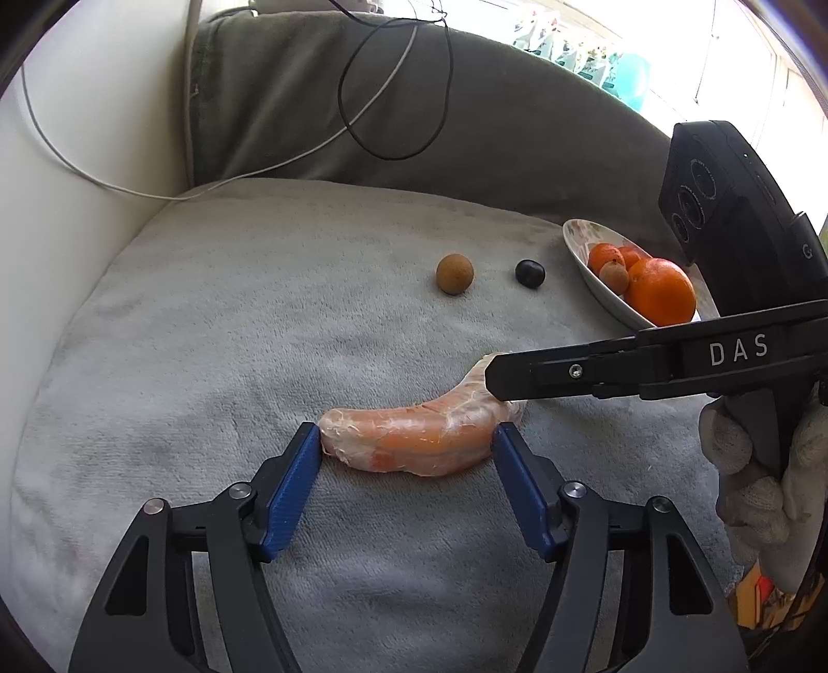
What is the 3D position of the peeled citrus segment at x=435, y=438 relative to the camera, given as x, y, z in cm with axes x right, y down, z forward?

[1.0, 3.4, 11.2]

